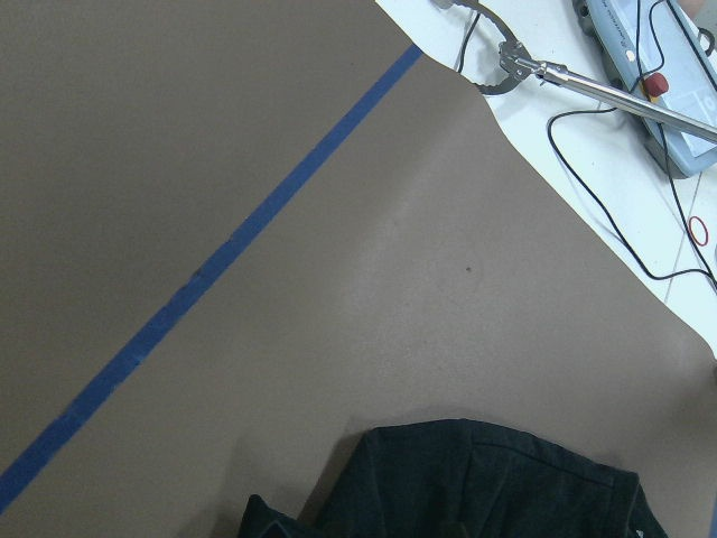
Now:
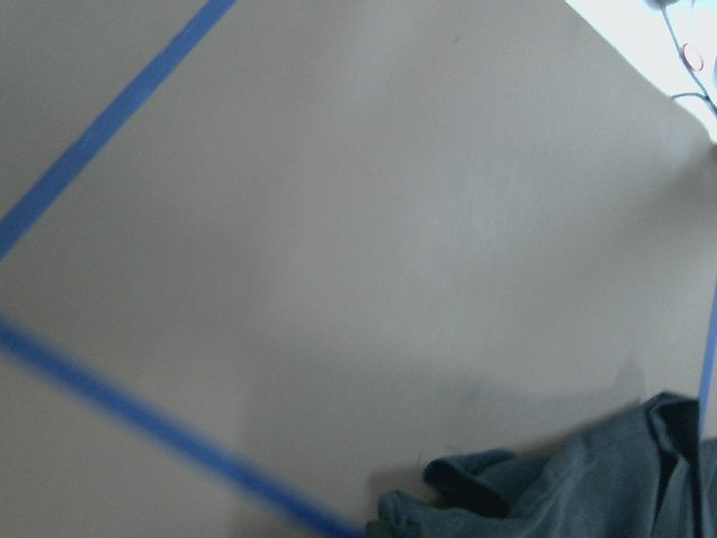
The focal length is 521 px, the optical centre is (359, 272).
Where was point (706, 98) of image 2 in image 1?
[709, 274]
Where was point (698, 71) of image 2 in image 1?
[703, 245]
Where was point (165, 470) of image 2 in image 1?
out of view
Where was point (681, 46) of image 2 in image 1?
[688, 220]
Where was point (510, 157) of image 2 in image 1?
[512, 394]
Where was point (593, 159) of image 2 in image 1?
[595, 390]
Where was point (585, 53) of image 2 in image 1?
[595, 271]
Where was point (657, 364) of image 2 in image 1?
out of view
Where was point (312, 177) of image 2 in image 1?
[305, 434]
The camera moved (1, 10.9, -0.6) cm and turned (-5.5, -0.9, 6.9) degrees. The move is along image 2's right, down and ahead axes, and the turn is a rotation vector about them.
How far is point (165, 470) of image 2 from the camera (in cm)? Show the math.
In image 1: out of view, so can't triangulate
Depth by eye ~ 21.1 cm
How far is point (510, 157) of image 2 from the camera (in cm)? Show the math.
In image 1: (512, 394)
Lens distortion: small
With the camera's turn undone = (512, 394) rotated by (5.5, 0.9, -6.9) degrees = (529, 323)
Shift in y = 323 - 157 = 166 px
Pixels from centre = 323 - 272 = 51 px
Depth = (focal length * move down - pixels from centre * move ahead) / shift = (521 * 10.9 - 51 * (-0.6)) / 166 = (5678.9 - (-30.6)) / 166 = 5709.5 / 166 = 34.4 cm
